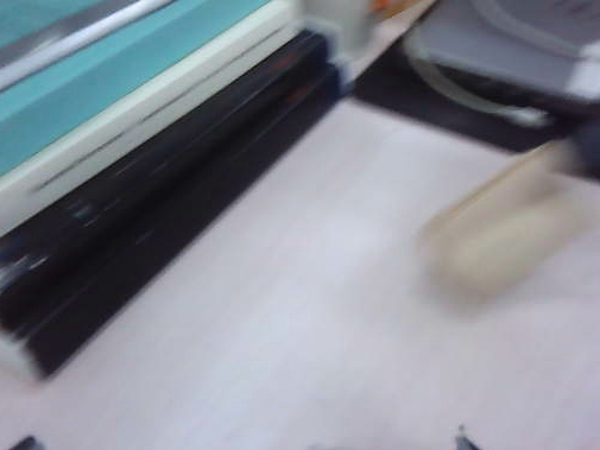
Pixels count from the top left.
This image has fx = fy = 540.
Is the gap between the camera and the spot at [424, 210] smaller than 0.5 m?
Yes

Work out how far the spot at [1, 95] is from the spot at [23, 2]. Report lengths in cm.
Approximately 8.8 cm

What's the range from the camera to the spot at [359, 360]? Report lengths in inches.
Approximately 9.9 in

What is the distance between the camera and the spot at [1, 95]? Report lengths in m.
Approximately 0.219 m

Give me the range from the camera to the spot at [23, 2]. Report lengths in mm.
Approximately 279 mm

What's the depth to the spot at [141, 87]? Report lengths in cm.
Approximately 27.8 cm

